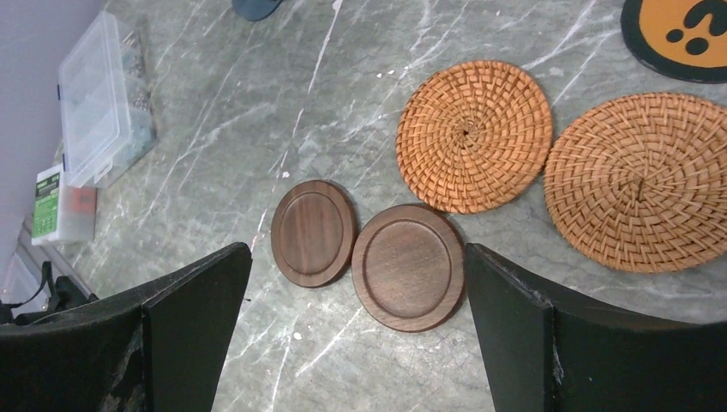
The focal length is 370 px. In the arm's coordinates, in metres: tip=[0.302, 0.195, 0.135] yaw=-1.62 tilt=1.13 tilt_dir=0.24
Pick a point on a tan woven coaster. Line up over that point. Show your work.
Tan woven coaster: pixel (476, 124)
Spot straight below the gripper: (453, 259)
Gap right in the image ≈ 0.021 m
Gap up in the image ≈ 0.091 m
Image right, in the arm's axes = (cos(yaw), sin(yaw)) = (cos(-1.62), sin(-1.62)) = (-0.049, -0.999)
Image up, in the arm's axes = (-sin(yaw), cos(yaw)) = (0.999, -0.049)
Move = gap right · image right + gap up · image up = 0.021 · (-0.049, -0.999) + 0.091 · (0.999, -0.049) = (0.090, -0.025) m
Target = tip + move = (0.302, 0.195) + (0.090, -0.025) = (0.392, 0.170) m
Distance to move = √(0.090² + (-0.025)²) = 0.093 m
Lined up before moving (within 0.02 m)? 0.093 ≥ 0.02, so no
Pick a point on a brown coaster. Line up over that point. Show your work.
Brown coaster: pixel (407, 249)
Spot straight below the gripper: (453, 259)
Gap right in the image ≈ -0.033 m
Gap up in the image ≈ 0.008 m
Image right, in the arm's axes = (cos(yaw), sin(yaw)) = (cos(-1.62), sin(-1.62)) = (-0.049, -0.999)
Image up, in the arm's axes = (-sin(yaw), cos(yaw)) = (0.999, -0.049)
Move = gap right · image right + gap up · image up = -0.033 · (-0.049, -0.999) + 0.008 · (0.999, -0.049) = (0.010, 0.033) m
Target = tip + move = (0.302, 0.195) + (0.010, 0.033) = (0.312, 0.228) m
Distance to move = √(0.010² + 0.033²) = 0.034 m
Lined up before moving (within 0.02 m)? 0.034 ≥ 0.02, so no
